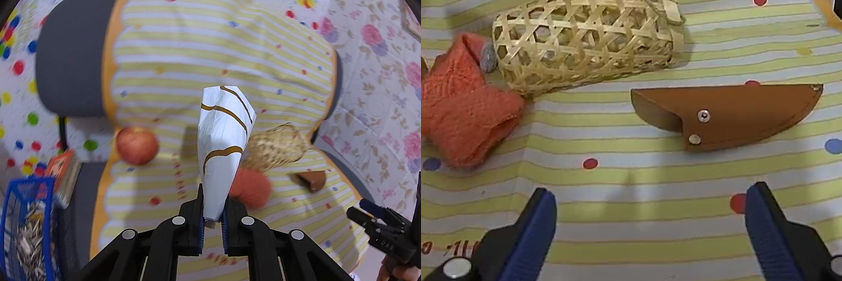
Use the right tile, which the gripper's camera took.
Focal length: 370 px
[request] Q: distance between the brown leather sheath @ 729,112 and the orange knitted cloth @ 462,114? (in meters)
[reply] ~0.183 meters
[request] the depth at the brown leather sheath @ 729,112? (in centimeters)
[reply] ~24.6 centimeters
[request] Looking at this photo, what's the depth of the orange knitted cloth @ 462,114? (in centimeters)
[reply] ~23.6 centimeters
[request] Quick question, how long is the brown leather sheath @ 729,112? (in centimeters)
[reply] ~12.0 centimeters
